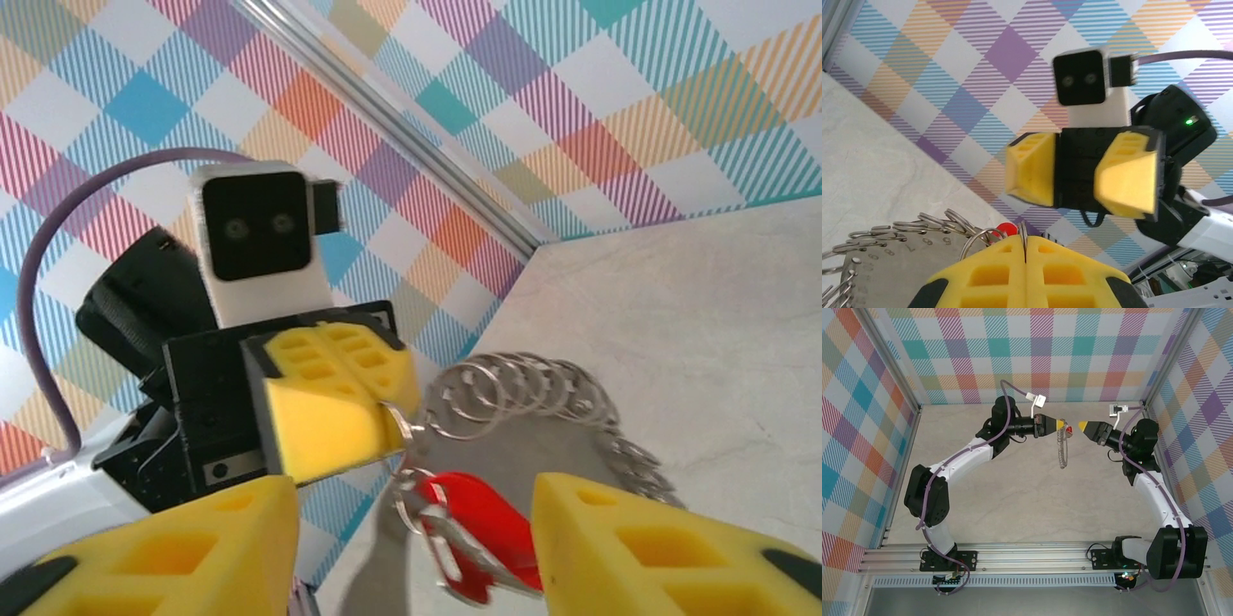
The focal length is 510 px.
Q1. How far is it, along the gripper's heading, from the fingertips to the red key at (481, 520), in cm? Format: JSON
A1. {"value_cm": 3.4}

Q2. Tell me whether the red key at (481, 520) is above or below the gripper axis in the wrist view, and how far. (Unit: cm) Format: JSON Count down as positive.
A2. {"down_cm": 4.4}

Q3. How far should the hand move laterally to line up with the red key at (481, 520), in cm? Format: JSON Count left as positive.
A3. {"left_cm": -2.0}

